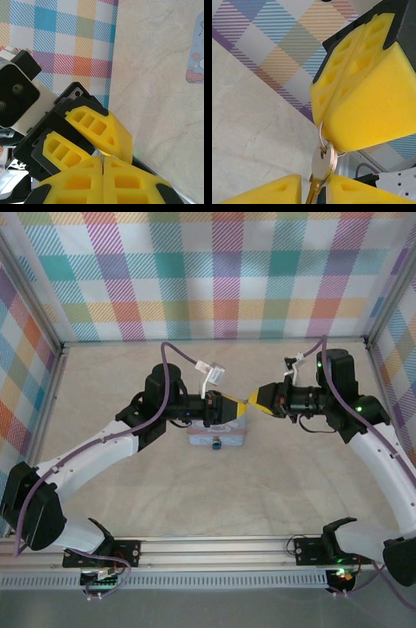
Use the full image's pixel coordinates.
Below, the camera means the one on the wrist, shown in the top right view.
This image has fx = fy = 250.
The distance between the lens and the key located at column 321, row 162 is 9 centimeters.
